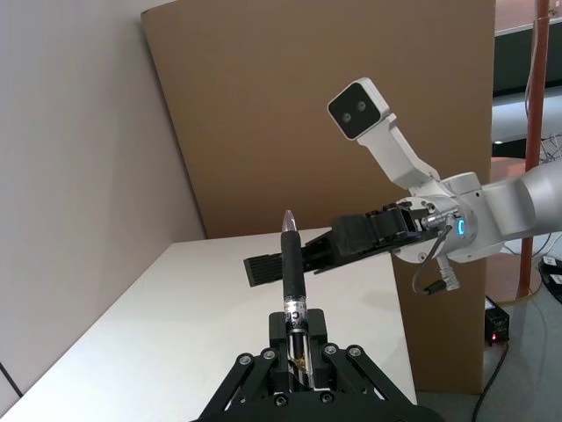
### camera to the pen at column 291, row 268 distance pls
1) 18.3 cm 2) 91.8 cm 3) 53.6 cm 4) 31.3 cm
1

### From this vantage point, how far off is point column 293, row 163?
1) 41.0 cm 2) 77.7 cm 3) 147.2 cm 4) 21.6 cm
2

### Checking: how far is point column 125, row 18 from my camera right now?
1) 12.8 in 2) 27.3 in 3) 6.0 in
2

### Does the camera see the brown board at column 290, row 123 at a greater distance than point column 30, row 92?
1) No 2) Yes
2

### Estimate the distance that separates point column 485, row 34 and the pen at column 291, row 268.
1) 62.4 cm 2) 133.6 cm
1

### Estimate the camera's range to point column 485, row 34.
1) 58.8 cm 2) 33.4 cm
1

